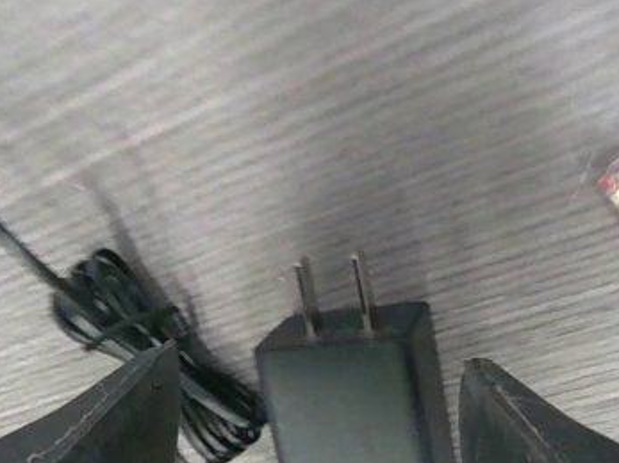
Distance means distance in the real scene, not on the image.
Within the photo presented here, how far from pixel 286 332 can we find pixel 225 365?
0.094ft

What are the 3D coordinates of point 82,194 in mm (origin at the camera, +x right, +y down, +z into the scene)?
(-56, -9, 194)

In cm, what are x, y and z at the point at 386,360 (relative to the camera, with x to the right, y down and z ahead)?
(1.5, 2.6, 15.4)

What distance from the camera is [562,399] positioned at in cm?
16.8

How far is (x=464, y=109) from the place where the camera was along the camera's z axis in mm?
162

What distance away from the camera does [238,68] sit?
17.5 centimetres

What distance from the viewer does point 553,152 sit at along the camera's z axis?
158 mm

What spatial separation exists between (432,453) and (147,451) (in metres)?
0.063

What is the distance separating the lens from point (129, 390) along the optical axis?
0.117 metres

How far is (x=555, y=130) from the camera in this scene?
157 mm

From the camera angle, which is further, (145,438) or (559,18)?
(559,18)

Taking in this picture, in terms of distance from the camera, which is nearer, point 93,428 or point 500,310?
point 93,428

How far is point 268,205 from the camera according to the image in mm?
180

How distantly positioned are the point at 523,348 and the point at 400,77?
0.213ft

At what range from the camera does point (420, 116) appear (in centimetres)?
16.5

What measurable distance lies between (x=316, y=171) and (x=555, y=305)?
0.197ft

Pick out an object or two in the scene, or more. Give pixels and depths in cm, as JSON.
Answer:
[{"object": "adapter", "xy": [359, 421], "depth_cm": 15.8}]

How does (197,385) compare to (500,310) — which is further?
(197,385)
